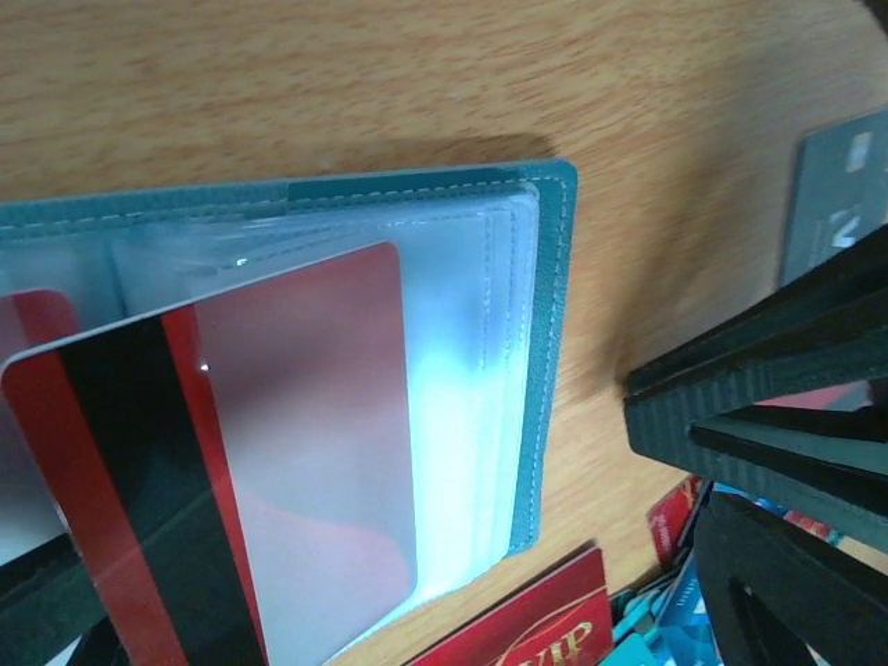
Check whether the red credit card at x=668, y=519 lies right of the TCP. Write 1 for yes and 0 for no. 1
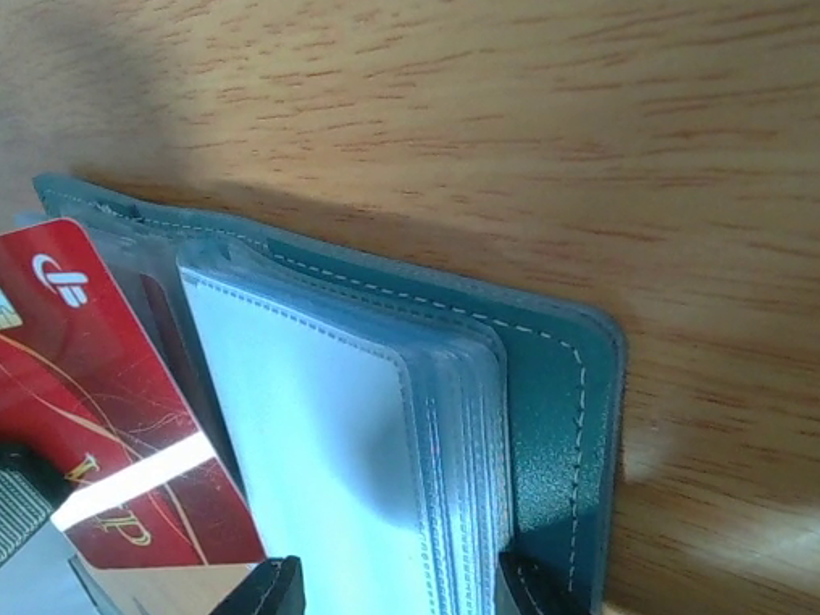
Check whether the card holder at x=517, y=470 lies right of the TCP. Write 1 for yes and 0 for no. 1
